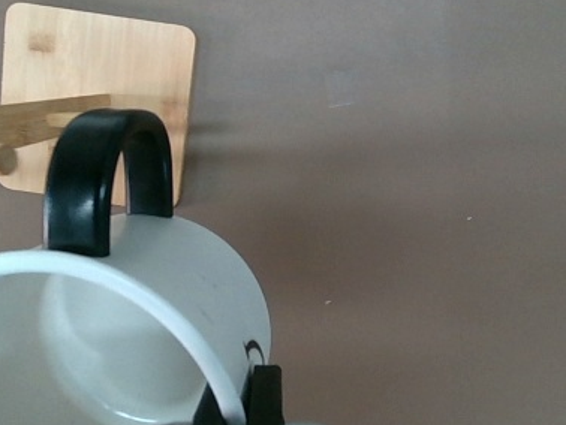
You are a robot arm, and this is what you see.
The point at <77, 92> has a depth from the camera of 19.1 in.
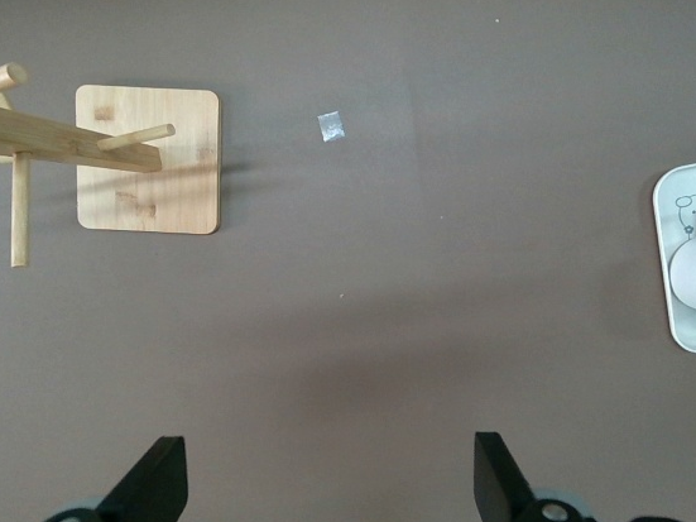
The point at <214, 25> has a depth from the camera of 21.3 in.
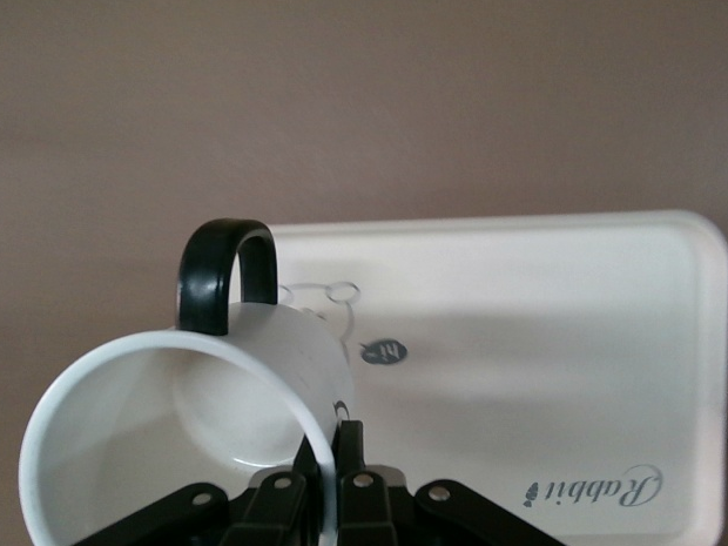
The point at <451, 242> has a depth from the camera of 10.9 in.
